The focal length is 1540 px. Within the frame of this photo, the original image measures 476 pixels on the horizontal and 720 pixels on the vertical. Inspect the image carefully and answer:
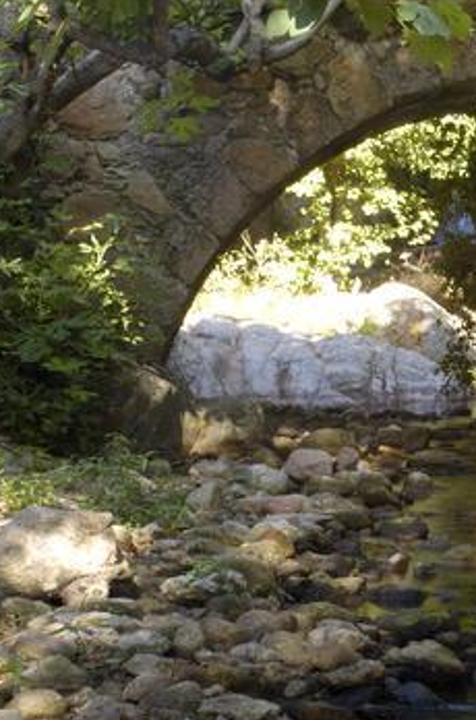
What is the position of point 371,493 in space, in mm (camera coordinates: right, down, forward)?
(685, 684, 7879)

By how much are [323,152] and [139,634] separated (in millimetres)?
4981

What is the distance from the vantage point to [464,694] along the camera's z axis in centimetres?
432

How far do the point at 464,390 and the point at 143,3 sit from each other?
762 centimetres

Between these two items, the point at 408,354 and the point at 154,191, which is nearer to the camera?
the point at 154,191

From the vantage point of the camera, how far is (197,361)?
1306cm

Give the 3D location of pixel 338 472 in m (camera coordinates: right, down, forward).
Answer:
(0.55, 0.62, 8.46)

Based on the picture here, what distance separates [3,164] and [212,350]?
18.8 ft

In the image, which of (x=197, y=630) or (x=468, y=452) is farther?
(x=468, y=452)

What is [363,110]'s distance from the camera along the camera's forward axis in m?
8.73

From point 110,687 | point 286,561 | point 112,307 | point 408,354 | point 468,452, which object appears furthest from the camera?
point 408,354

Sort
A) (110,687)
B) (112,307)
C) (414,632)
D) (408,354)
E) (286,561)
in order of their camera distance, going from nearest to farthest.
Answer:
(110,687)
(414,632)
(286,561)
(112,307)
(408,354)

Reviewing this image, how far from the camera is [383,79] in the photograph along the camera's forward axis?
343 inches

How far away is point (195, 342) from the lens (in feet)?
43.6

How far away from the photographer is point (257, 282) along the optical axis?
16.3 metres

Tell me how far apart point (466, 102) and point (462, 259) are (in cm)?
208

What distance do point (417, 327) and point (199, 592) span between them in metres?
10.3

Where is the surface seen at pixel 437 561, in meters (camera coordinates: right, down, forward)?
(0.82, 0.82, 6.28)

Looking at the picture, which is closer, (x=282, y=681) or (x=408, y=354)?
(x=282, y=681)

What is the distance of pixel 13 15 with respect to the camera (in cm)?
837

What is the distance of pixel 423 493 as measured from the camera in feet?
27.3

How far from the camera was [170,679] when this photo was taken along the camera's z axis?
4.07 m

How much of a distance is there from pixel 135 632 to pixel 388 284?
12.1 metres
